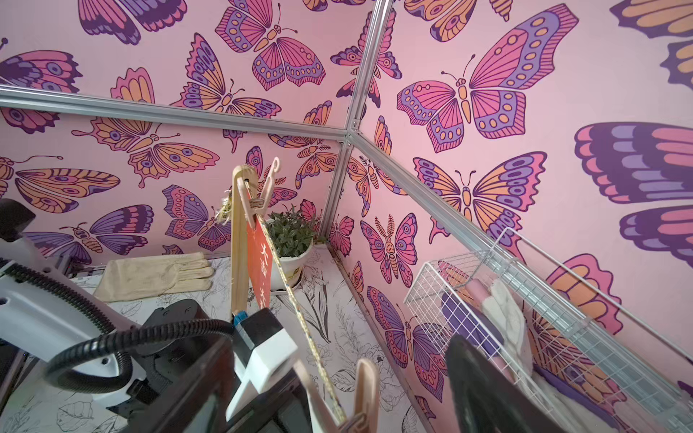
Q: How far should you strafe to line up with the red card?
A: Left: 9.0 cm
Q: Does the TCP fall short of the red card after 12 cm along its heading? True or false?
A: True
